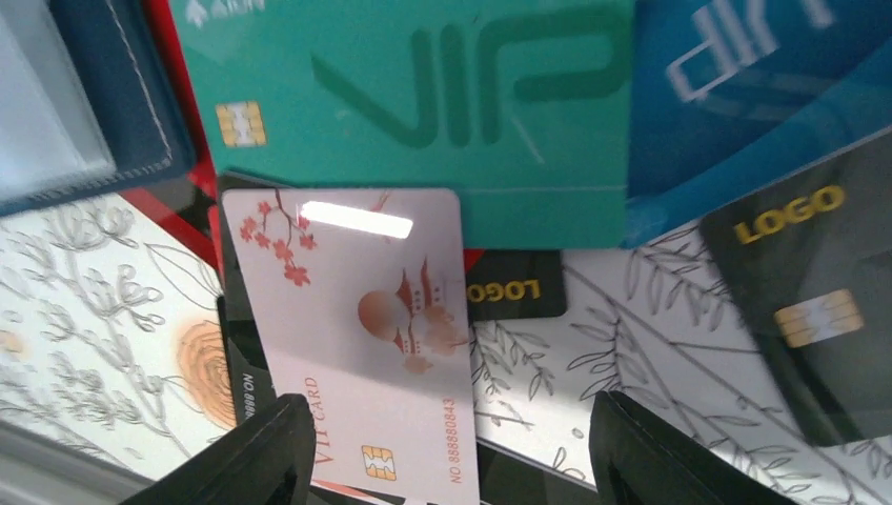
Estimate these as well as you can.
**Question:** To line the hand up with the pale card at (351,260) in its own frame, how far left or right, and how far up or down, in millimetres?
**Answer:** left 23 millimetres / up 29 millimetres

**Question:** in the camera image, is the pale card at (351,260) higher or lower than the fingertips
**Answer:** higher

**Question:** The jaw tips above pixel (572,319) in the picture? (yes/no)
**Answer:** no

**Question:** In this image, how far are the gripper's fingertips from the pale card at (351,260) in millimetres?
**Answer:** about 40 millimetres

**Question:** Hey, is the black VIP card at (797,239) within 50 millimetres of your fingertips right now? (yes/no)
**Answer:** no

